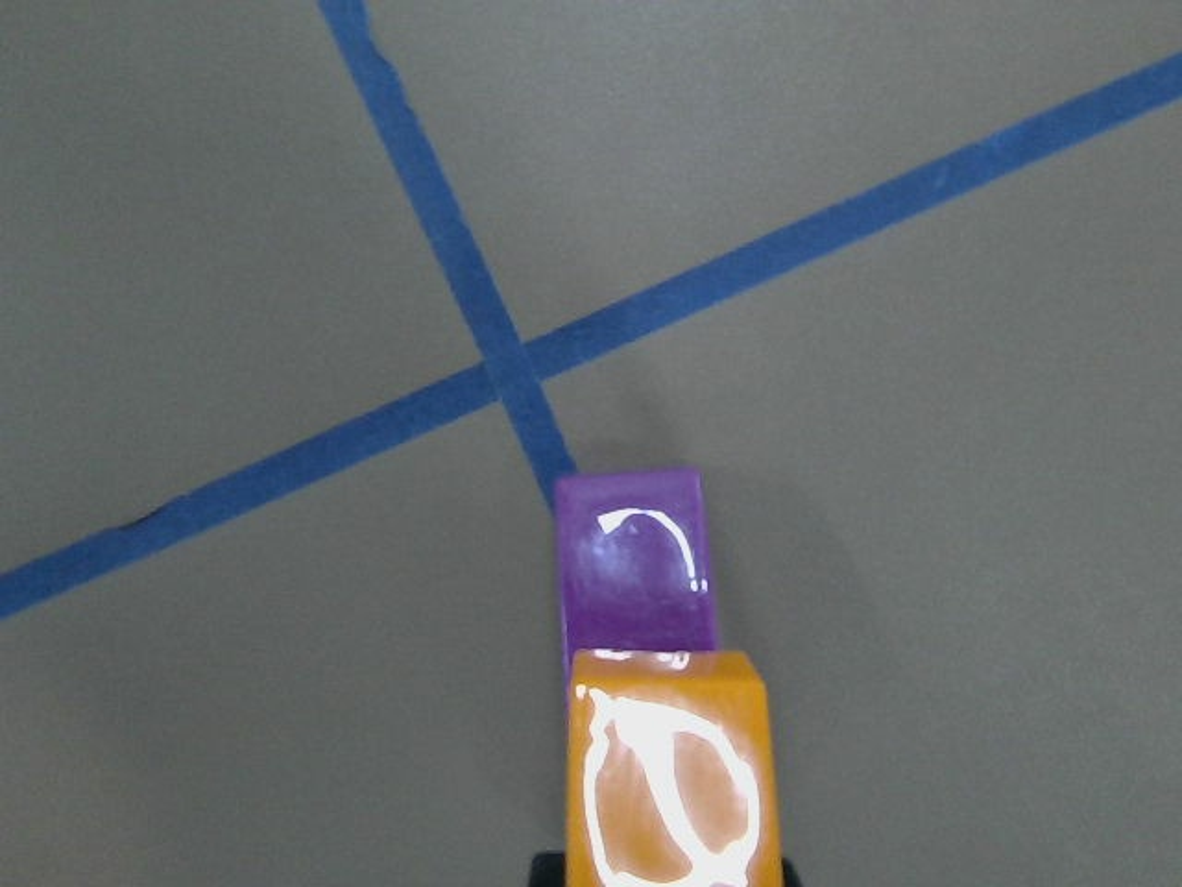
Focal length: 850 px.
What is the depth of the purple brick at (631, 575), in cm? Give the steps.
Physical size ≈ 3.1 cm
Edges: (561, 580), (710, 570)
Size in pixels = √((710 - 561)² + (580 - 570)²) = 149 px
Depth = focal length × physical size / size in pixels = 850 × 3.1 / 149 = 17.7 cm
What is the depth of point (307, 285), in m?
0.203
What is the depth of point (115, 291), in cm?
20.5
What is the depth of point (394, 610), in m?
0.204
